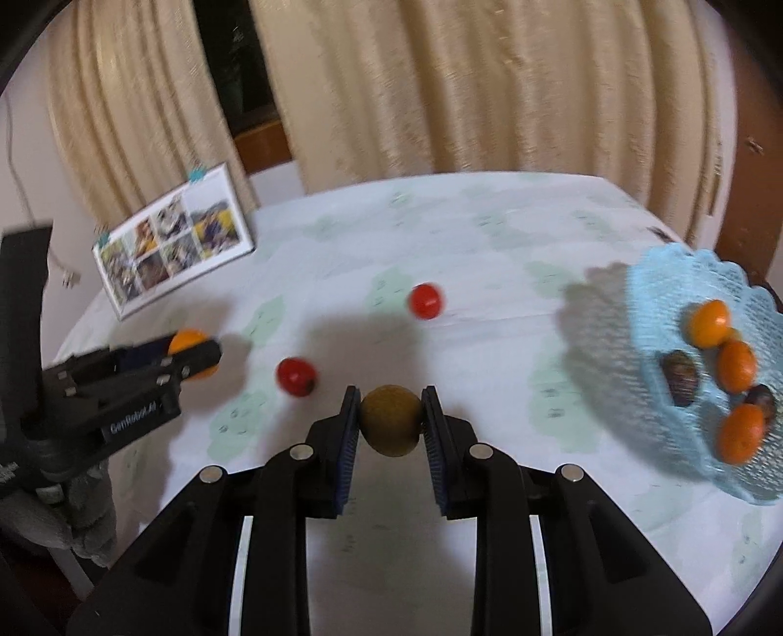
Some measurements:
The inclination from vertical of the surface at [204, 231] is 18 degrees.
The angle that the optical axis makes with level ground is 43 degrees.
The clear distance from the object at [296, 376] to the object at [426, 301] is 3.3 in.
